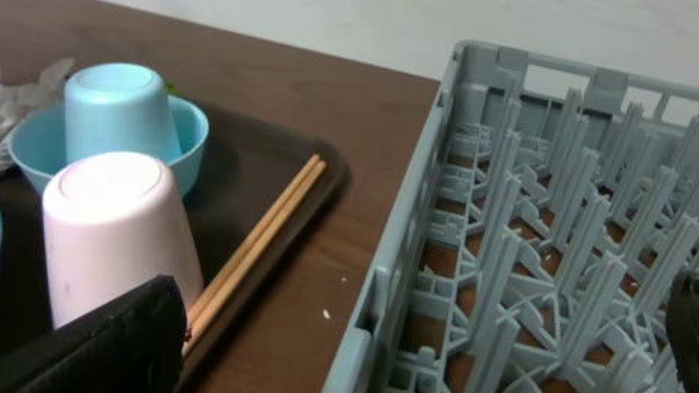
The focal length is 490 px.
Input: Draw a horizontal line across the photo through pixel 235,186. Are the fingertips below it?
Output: Yes.
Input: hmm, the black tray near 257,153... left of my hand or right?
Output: Left, that's it.
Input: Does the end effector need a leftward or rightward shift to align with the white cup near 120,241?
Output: It's left for the white cup near 120,241.
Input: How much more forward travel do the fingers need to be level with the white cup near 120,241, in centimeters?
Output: It's 10.7 cm.
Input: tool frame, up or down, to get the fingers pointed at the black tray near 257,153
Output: You'd move down.
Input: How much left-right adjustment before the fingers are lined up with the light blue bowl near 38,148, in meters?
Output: About 0.245 m left, I think.
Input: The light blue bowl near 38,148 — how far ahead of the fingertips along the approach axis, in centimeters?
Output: About 20.9 cm, forward only.
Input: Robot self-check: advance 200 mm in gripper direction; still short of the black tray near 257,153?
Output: yes
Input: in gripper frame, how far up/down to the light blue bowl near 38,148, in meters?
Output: Go 0.065 m down.
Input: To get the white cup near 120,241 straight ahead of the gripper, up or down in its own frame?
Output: It's down in the gripper's frame.
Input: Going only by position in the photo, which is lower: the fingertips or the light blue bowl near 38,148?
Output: In the photo, the fingertips appear lower than the light blue bowl near 38,148.
